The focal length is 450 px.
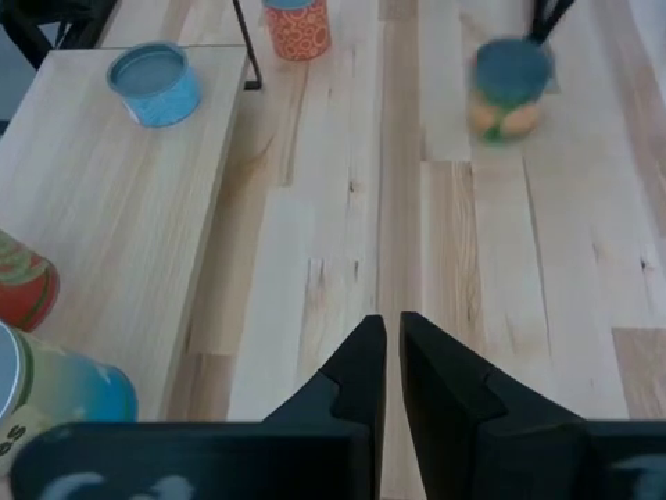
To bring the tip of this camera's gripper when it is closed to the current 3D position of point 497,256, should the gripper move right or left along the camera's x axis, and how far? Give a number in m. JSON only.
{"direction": "right", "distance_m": 0.114}

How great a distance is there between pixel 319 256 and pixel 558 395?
0.197 metres

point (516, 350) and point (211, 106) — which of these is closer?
point (516, 350)

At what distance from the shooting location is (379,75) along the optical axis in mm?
451

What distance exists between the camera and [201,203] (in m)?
0.338

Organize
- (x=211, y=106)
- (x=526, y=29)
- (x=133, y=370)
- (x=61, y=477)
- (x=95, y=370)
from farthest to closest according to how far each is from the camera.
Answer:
1. (x=526, y=29)
2. (x=211, y=106)
3. (x=133, y=370)
4. (x=95, y=370)
5. (x=61, y=477)

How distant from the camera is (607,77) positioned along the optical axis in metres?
0.421

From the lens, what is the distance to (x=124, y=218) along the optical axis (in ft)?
1.109

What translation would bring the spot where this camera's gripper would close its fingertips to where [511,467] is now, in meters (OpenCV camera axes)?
(0.006, 0.003, -0.061)

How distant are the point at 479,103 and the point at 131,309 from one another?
317mm

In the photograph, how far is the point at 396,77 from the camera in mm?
448

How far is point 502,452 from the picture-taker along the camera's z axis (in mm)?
50

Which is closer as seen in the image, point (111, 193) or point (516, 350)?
point (516, 350)

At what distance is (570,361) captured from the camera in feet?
0.988

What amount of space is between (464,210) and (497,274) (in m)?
0.061

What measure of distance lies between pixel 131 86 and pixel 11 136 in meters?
0.120

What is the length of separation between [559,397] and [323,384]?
0.919 feet

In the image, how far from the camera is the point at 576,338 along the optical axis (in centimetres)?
30.8

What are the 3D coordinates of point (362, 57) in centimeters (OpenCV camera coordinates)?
(3.1, -19.9, 46.6)

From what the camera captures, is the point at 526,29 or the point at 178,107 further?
the point at 526,29

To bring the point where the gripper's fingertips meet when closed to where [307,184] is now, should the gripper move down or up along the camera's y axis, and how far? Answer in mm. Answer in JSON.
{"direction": "up", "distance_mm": 78}

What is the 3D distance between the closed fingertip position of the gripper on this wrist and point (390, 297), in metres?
0.231

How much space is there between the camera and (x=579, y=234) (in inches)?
13.63

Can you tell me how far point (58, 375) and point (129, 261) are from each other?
12.3 cm

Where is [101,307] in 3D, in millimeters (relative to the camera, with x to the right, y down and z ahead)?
(-155, 39, 305)

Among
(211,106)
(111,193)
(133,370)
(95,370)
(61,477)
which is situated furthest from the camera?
(211,106)

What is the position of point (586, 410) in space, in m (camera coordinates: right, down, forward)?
(0.166, 0.105, 0.285)
